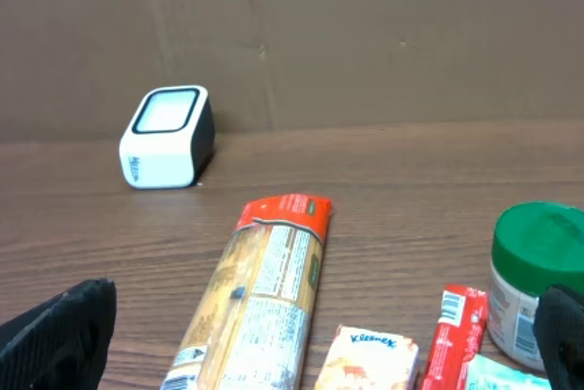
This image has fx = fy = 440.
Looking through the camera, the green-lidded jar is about 25 cm away.
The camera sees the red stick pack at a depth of 29 cm.
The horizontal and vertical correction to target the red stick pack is 9 cm right and 16 cm down.
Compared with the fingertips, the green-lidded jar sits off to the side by 13 cm right.
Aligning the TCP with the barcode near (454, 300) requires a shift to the right.
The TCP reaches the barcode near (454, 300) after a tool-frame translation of 9 cm right, 16 cm down and 17 cm forward.
